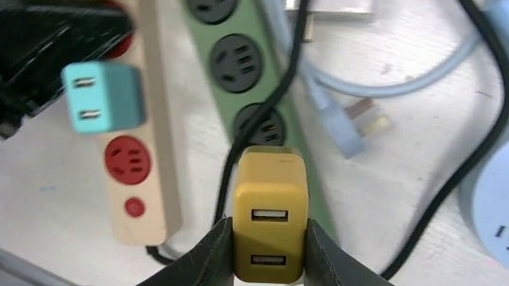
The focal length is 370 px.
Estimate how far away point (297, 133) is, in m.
0.244
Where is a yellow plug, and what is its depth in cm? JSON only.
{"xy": [270, 195], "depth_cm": 12.6}
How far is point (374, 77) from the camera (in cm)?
25.0
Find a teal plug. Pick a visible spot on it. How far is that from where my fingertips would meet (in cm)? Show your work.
Where the fingertips would meet: pixel (269, 227), depth: about 14.9 cm
Teal plug: pixel (104, 94), depth: about 21.1 cm
Forward = object depth - fingertip depth = 21.1 - 14.9 = 6.2 cm
Right of the fingertips: about -9.5 cm
Down from the fingertips: about -6.9 cm
Straight-line distance = sqrt(forward^2 + right^2 + down^2) = sqrt(6.2^2 + (-9.5)^2 + (-6.9)^2) = 13.3 cm
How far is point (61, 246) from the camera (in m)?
0.339
